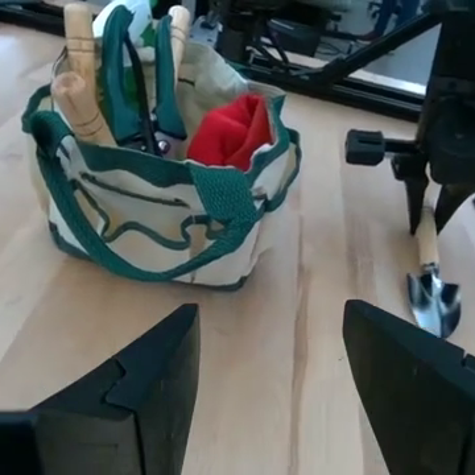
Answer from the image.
### What forward advance puts the fingertips level with the red glove located at (x=228, y=132)? Report lengths in centimetres. Round it.
17 cm

### how much to nudge the hand left or right for the red glove located at (x=228, y=132)
Report lengths in centimetres. Round it.
left: 1 cm

